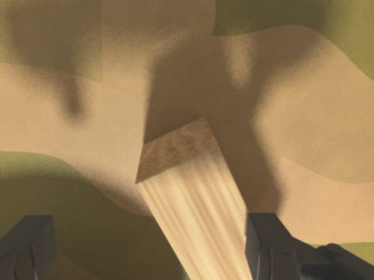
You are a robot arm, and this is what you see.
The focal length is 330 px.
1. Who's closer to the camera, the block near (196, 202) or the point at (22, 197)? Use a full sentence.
The block near (196, 202) and the point at (22, 197) differ in depth, and the closer of them is the block near (196, 202).
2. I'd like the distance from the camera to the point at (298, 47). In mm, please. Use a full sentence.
From where the picture was taken, the point at (298, 47) is about 155 mm away.
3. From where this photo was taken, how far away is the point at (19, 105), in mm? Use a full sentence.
The point at (19, 105) appears at a camera distance of 155 mm.
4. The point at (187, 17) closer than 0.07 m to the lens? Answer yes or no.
no
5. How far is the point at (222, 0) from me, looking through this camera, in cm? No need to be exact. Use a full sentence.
Relative to the camera, the point at (222, 0) sits at a depth of 15 cm.
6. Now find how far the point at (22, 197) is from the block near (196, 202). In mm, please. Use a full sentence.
In the real scene, the block near (196, 202) and the point at (22, 197) are separated by 99 mm, point to point.
